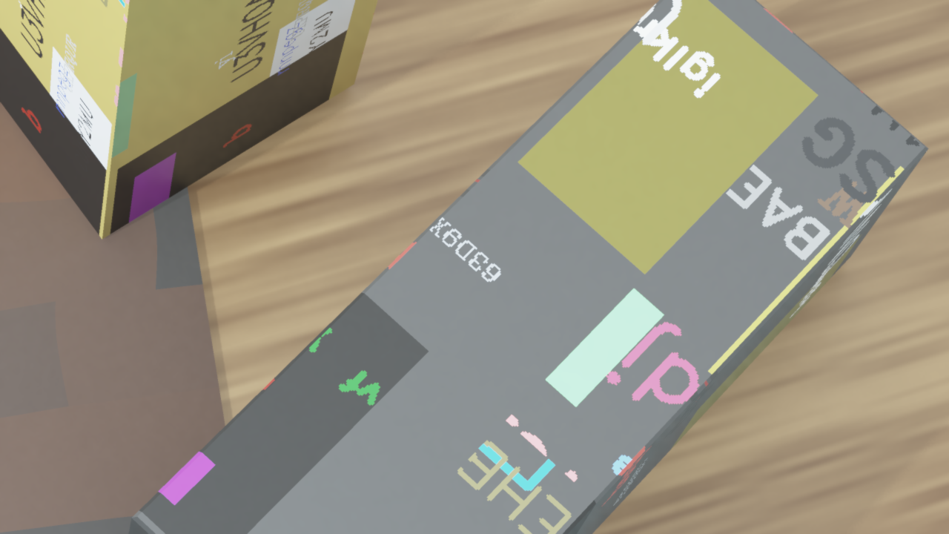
### The surface at (376,306) is how far from the camera?
The camera is separated from the surface at (376,306) by 63.7 cm.

### How far do you reckon the surface at (947,504) is from the surface at (571,160)?
The actual distance between the surface at (947,504) and the surface at (571,160) is close to 13.4 cm.

### What distance separates the surface at (536,338) from the camera?
From the lens, the surface at (536,338) is about 64.0 cm away.

### What's the range from the camera to the surface at (243,78)?
In camera coordinates, the surface at (243,78) has a depth of 67.3 cm.

### Depth of the surface at (849,232) from the viewer?
The distance between the lens and the surface at (849,232) is 66.2 cm.

### Estimate the distance between the camera and the surface at (571,160).
In this image, the depth of the surface at (571,160) is roughly 65.7 cm.

### Checking: how far is the surface at (154,26) from my camera right now?
The surface at (154,26) is at a depth of 61.1 cm.

